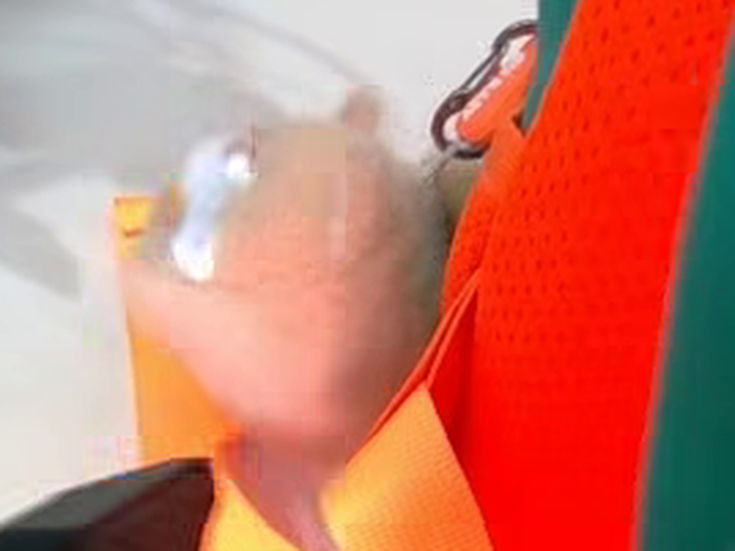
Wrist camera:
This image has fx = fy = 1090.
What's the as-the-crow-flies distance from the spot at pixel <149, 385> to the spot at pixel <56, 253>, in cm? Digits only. 6.8
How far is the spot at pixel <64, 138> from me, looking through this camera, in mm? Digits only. 332
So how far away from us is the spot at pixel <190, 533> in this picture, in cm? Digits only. 9.3
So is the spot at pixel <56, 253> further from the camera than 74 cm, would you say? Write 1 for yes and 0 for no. 0
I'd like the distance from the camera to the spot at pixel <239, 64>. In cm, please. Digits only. 37.3
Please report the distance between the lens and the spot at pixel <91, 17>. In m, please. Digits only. 0.382
